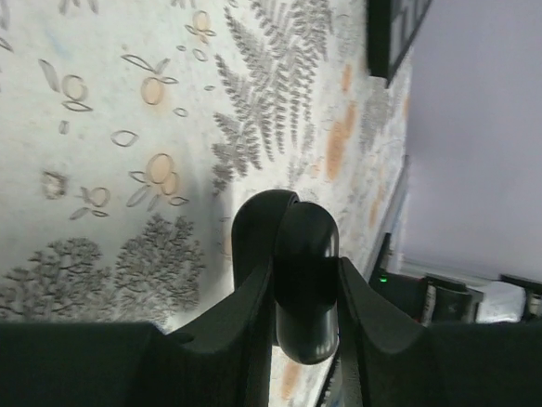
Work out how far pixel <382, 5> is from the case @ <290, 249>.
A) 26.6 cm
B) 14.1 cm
A)
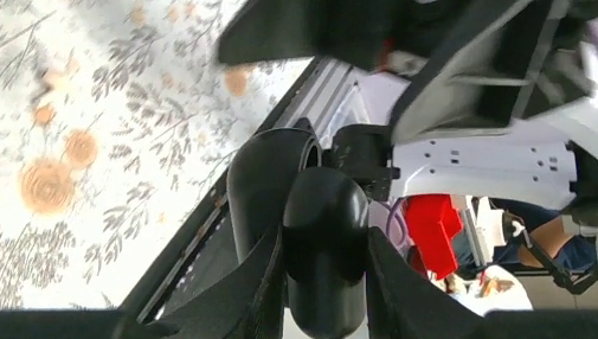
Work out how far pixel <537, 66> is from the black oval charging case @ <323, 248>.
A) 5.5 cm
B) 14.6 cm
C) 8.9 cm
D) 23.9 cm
B)
